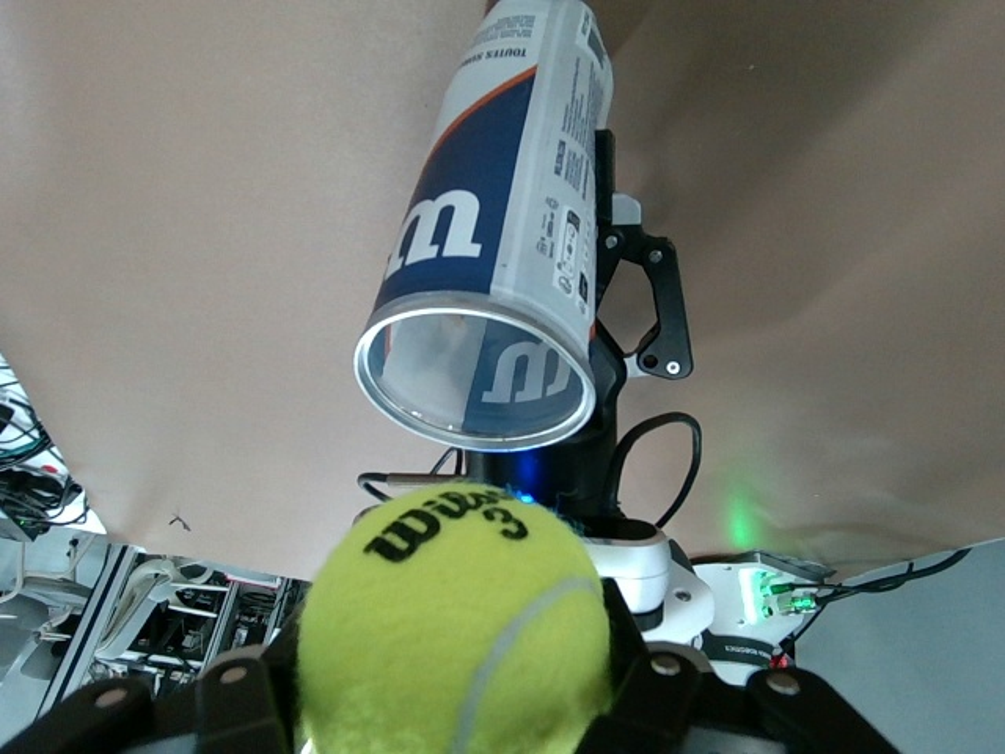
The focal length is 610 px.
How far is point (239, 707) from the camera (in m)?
0.097
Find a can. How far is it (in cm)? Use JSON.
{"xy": [473, 352], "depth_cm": 24.0}
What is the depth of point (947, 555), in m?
0.816
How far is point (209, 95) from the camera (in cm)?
35.2
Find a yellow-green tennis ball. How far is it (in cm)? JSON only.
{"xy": [456, 629], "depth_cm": 11.8}
